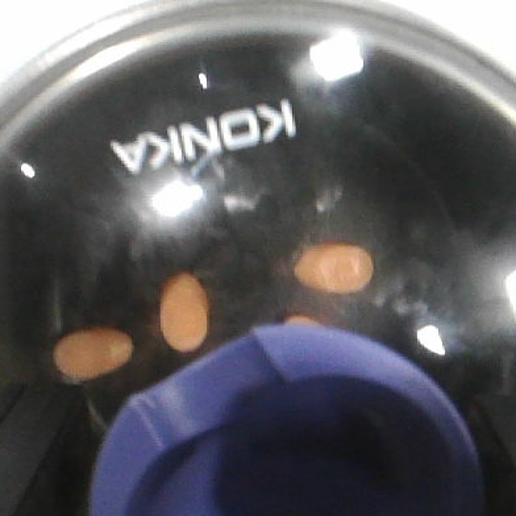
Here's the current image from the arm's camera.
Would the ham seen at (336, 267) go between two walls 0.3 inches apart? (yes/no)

No

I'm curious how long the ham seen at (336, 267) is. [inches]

1.1 inches

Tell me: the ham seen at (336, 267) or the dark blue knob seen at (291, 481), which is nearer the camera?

The dark blue knob

